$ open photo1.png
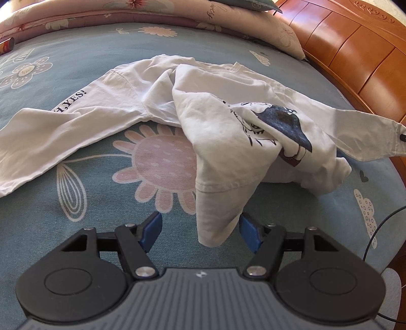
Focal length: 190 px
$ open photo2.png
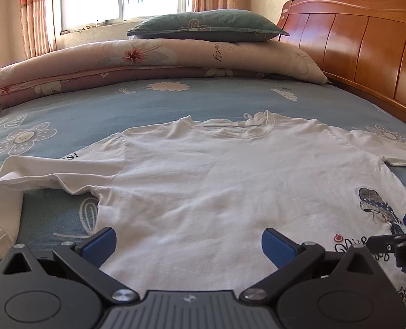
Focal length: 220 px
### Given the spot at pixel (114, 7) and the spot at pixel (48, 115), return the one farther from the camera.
The spot at pixel (114, 7)

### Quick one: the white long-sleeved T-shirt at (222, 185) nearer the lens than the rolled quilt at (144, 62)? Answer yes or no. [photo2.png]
Yes

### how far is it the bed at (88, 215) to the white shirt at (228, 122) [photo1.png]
0.159 meters

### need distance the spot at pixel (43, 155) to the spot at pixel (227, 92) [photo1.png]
0.289 meters

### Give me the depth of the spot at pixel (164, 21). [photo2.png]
0.856 meters

